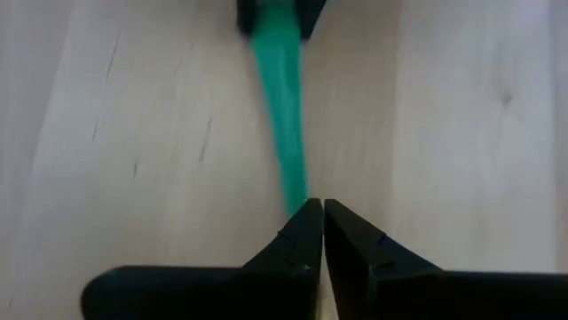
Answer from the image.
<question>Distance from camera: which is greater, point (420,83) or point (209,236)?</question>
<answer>point (420,83)</answer>
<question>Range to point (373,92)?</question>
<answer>12.1 cm</answer>
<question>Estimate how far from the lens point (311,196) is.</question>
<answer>11.1 cm</answer>
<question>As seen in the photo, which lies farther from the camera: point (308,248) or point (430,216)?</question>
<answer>point (430,216)</answer>
